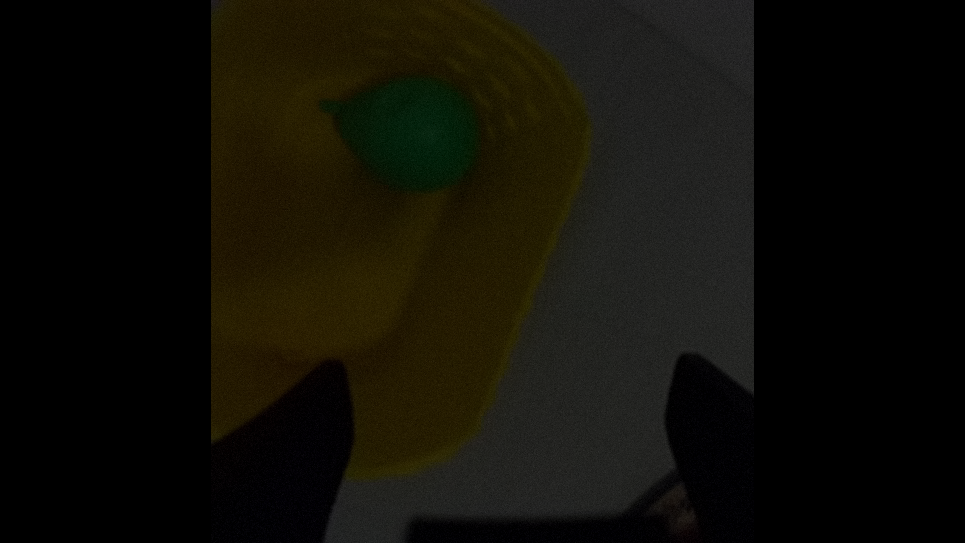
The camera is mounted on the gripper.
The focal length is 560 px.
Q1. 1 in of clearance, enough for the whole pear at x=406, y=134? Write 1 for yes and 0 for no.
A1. 0

